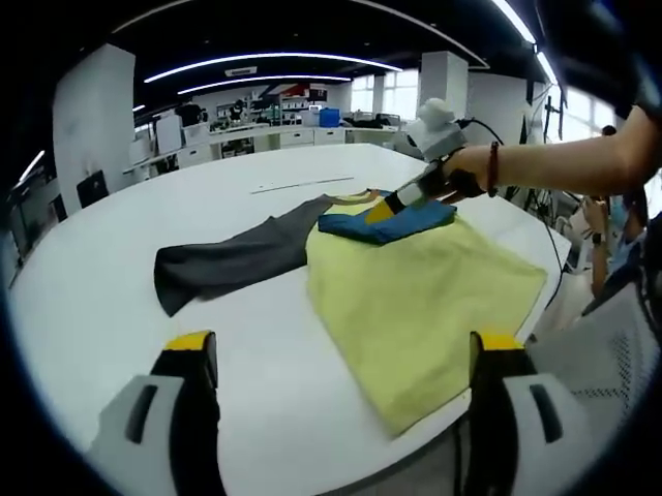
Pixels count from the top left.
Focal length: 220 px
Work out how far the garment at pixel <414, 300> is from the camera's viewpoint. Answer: About 9.4in.
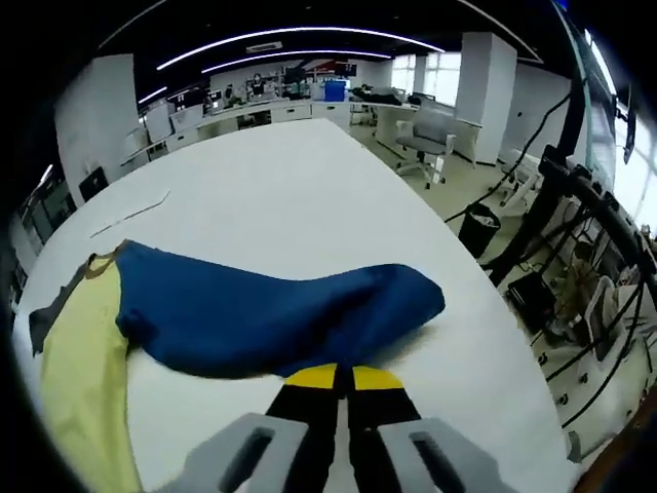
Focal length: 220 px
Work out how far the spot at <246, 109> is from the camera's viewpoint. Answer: About 71.6in.
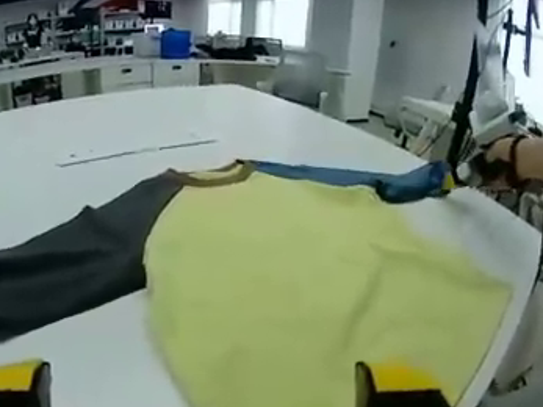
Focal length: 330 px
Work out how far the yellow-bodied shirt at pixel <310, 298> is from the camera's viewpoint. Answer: About 11.1in.
